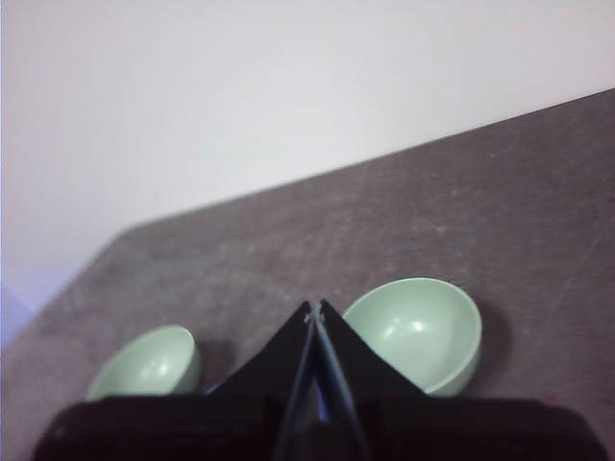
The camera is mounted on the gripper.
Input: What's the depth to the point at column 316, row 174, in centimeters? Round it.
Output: 89 cm or so.
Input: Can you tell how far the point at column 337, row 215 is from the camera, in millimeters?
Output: Somewhere near 714 mm.
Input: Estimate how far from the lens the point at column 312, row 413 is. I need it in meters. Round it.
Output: About 0.37 m from the camera.
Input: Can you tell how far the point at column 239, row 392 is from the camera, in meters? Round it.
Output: That's 0.08 m.
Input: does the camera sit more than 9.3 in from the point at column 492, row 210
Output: Yes
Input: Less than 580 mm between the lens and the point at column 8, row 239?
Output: No
